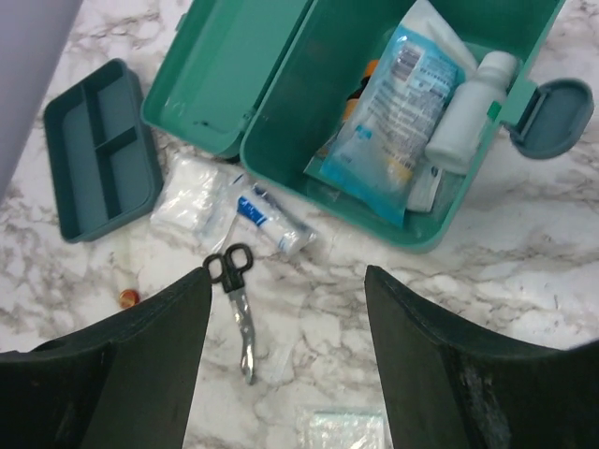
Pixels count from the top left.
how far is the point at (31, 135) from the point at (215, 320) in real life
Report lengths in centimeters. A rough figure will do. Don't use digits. forty-four centimetres
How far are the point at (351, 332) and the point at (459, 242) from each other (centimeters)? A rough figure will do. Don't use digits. thirteen centimetres
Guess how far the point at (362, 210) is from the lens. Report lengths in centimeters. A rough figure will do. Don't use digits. thirty-six centimetres
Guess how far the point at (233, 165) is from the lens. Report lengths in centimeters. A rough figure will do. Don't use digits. forty-two centimetres
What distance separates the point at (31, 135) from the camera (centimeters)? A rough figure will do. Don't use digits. fifty-six centimetres
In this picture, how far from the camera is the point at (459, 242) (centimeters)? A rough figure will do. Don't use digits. thirty-three centimetres
